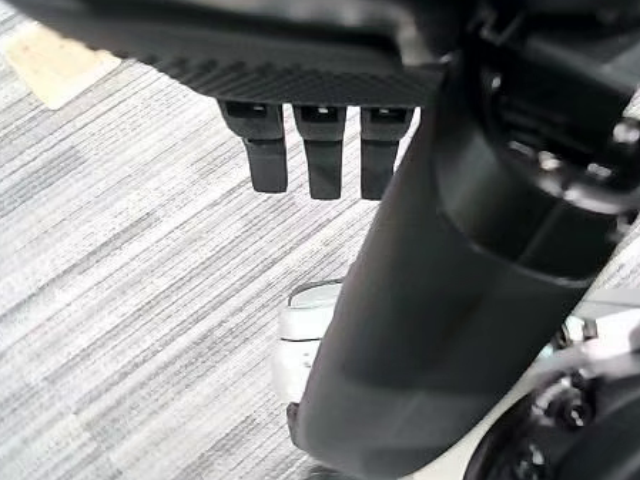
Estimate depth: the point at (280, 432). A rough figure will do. 62 centimeters
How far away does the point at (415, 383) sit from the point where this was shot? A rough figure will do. 9 centimeters
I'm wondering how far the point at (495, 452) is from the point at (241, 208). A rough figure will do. 58 centimeters
